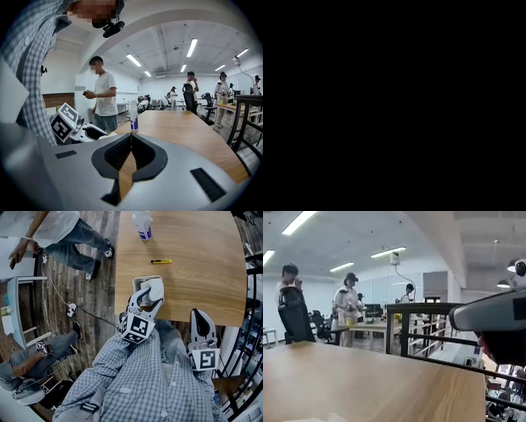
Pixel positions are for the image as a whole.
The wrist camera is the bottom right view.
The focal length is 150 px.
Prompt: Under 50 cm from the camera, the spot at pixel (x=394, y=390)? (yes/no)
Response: Yes.

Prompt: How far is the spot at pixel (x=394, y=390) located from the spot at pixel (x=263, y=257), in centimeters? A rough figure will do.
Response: 492 cm.

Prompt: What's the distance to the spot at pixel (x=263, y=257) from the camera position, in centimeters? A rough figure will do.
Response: 325 cm.

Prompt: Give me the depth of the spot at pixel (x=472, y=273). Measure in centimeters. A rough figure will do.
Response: 658 cm.

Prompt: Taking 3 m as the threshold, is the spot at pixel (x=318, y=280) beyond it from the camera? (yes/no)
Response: Yes.

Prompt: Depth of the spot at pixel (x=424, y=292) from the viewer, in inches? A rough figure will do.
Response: 227 in.

